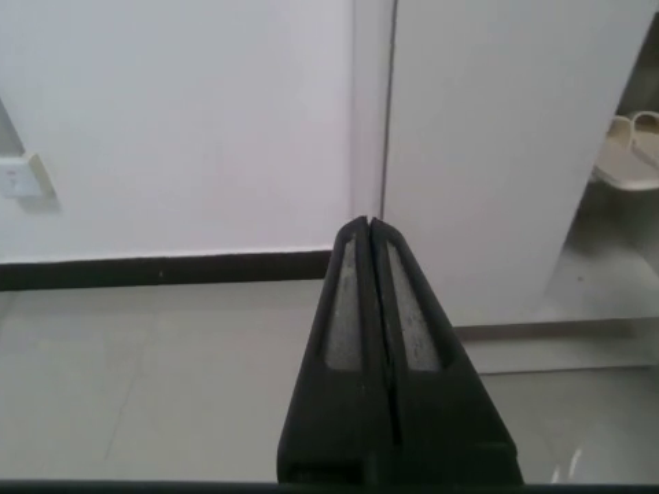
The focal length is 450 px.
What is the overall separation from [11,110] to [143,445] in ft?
1.537

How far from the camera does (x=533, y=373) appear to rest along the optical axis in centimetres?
65.0

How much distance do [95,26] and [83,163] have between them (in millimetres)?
189

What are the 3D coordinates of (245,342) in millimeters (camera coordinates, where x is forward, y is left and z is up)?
(679, 129, -145)

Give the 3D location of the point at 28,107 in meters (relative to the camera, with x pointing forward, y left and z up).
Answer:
(0.585, 0.395, 0.183)

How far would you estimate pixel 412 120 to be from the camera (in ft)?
1.268

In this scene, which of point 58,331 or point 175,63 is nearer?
point 175,63

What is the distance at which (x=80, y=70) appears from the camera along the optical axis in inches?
22.15

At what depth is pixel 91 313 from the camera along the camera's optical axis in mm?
719

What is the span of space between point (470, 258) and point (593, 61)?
0.714 ft

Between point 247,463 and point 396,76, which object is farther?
point 247,463

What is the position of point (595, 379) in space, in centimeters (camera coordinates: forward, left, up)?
(64.5, -38.7, -19.3)

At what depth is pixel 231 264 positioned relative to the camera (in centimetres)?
73.7

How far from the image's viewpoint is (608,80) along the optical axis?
1.241 feet

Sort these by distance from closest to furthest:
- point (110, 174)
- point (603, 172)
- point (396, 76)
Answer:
point (396, 76) → point (603, 172) → point (110, 174)

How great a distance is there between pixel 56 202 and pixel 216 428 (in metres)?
0.408

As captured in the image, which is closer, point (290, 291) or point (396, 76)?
point (396, 76)

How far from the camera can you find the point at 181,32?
1.789 ft

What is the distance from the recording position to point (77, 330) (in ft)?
2.285

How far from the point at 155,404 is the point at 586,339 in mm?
634

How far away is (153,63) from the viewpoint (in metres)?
0.563

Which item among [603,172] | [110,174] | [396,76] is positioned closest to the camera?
[396,76]

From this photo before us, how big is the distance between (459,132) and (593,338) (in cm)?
46.3
